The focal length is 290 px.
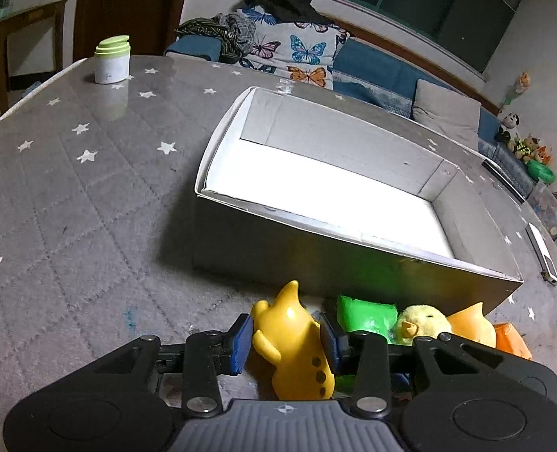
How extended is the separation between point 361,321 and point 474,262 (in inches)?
7.16

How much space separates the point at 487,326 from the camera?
17.1 centimetres

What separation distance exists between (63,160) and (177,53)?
104.5 cm

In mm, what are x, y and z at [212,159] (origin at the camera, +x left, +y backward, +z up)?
(41, -175, 42)

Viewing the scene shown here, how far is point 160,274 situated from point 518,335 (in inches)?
11.27

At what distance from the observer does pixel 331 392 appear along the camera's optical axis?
12.7 centimetres

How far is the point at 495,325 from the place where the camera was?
0.611ft

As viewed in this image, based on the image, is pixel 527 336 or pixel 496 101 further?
pixel 496 101

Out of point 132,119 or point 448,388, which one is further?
point 132,119

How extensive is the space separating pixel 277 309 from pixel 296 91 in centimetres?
48.2

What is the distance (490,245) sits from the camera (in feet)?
0.811

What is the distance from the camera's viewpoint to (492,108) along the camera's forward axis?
6.945 ft

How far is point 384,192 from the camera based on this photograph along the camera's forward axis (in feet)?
1.115

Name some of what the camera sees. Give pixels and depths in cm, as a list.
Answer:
- shallow white cardboard box (324, 258): 17.5 cm
- green plastic packet (365, 316): 18.2 cm
- fluffy yellow plush chick (421, 323): 16.9 cm
- orange rubber toy (474, 323): 17.4 cm
- table (70, 194): 21.3 cm

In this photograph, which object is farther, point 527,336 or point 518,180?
point 518,180

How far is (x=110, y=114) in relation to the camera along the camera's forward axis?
0.315 meters

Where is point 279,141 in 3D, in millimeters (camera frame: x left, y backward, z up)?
(-1, -325, 97)

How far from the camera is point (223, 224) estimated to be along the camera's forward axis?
0.532 ft
